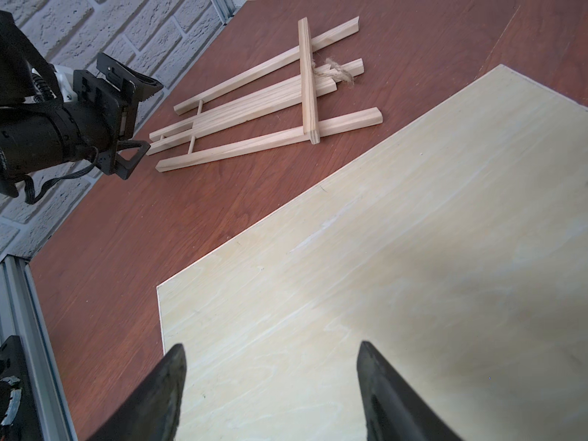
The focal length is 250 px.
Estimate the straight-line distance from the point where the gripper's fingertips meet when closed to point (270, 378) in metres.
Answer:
0.149

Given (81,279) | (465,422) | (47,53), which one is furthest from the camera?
(47,53)

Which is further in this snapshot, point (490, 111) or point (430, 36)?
point (430, 36)

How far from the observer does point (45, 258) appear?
41.8 centimetres

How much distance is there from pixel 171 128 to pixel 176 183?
0.115 m

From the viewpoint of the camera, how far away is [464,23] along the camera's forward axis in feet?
1.031

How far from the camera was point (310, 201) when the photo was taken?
0.278 m

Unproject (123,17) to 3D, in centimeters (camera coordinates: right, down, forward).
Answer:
(-36.0, -39.9, 48.5)

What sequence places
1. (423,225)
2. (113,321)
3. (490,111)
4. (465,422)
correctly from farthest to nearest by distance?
(113,321)
(490,111)
(423,225)
(465,422)

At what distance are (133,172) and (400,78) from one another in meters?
0.433

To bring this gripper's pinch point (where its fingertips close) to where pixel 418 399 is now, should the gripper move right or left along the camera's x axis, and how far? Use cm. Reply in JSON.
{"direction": "right", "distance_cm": 4.1}

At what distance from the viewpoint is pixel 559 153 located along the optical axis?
0.224m

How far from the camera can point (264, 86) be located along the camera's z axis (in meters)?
0.389

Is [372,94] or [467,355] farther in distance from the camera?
[372,94]

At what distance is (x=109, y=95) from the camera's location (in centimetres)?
26.9

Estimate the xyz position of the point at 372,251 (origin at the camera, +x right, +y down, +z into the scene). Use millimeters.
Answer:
(71, 26, 237)

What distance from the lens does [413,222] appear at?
0.774ft

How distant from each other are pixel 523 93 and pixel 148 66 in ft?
2.184

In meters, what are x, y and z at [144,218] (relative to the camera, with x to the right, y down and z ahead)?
(-0.230, -0.003, 0.360)

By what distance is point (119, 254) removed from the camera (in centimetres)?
35.1

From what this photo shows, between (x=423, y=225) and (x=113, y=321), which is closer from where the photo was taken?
(x=423, y=225)

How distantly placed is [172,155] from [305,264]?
0.988 ft

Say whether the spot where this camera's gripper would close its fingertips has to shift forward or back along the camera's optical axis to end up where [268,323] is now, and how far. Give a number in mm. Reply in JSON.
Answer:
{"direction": "forward", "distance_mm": 144}

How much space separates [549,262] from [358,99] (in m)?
0.235

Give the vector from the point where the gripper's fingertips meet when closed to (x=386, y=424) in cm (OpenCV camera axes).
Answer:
(3.6, 1.0, -1.5)

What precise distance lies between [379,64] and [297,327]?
0.317 metres

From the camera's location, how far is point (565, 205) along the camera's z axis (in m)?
0.208
